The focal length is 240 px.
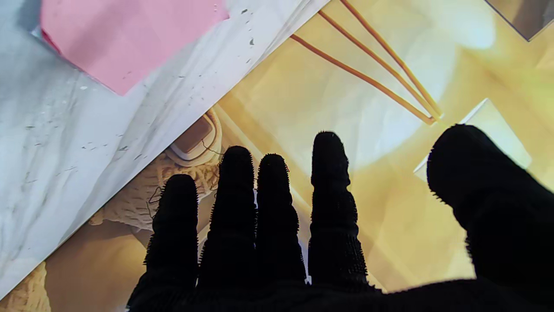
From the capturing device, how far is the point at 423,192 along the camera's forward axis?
0.49m

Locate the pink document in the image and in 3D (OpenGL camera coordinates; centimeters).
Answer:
[126,39], at (-13.8, 10.8, -21.7)

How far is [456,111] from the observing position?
507 mm

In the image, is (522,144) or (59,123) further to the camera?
(522,144)

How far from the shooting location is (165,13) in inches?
8.90

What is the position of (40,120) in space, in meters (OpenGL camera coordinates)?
(-0.218, 0.033, -0.216)

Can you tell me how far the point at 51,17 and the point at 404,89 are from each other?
560 millimetres

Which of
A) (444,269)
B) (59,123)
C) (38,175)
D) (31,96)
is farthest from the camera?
(444,269)

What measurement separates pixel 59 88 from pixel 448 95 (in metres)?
0.65

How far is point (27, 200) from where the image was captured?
0.30m

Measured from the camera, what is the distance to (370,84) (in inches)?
20.24

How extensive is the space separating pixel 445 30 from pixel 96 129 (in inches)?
27.51

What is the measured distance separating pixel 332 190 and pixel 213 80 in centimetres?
38.0

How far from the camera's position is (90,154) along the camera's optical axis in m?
0.32

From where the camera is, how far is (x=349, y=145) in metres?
0.50

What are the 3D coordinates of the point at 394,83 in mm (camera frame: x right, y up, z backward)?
(259, 158, -513)

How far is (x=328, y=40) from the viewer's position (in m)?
0.54

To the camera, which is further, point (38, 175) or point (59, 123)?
point (38, 175)
